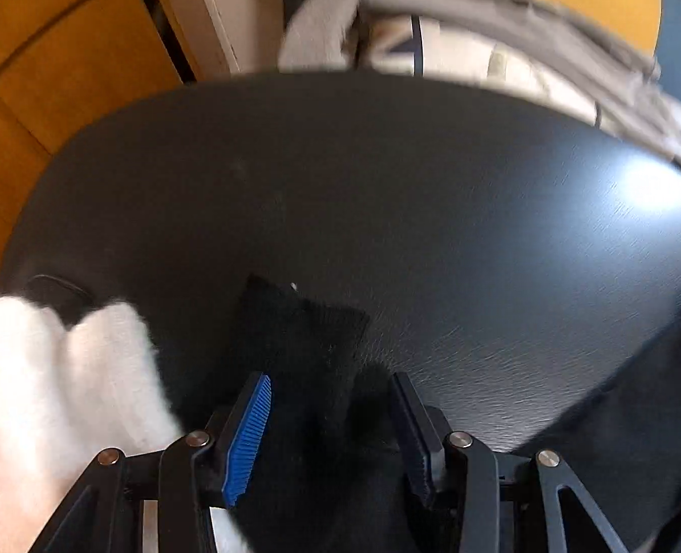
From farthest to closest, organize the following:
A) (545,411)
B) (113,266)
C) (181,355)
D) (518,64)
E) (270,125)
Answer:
1. (518,64)
2. (270,125)
3. (113,266)
4. (181,355)
5. (545,411)

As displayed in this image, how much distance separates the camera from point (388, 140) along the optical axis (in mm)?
177

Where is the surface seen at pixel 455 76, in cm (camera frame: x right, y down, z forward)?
(16.4, -28.6, 34.9)

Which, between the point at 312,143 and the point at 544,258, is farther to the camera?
the point at 312,143

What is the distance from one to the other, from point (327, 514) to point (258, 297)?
0.344ft

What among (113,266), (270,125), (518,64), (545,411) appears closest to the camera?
(545,411)

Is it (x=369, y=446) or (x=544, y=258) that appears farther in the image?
(x=544, y=258)

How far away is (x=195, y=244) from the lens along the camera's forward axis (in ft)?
0.520

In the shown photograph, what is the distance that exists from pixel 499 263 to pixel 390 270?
0.057 meters

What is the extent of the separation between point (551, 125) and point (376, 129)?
147 mm

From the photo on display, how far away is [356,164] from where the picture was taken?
171 mm

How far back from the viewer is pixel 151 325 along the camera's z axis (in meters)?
0.142

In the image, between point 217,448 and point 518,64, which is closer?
point 217,448

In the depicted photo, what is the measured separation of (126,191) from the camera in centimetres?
18.4

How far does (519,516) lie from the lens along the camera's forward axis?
1.87 inches

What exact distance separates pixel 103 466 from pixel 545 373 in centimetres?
17.1

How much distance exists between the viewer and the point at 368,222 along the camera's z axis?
15.4 centimetres

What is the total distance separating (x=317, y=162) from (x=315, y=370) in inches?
4.60

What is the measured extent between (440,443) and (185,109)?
0.290m

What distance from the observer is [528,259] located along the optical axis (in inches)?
5.52

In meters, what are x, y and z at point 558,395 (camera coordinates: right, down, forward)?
(0.105, 0.055, 0.112)

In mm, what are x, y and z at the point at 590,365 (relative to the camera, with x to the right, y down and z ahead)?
(129, 43, 115)

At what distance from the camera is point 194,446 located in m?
0.062
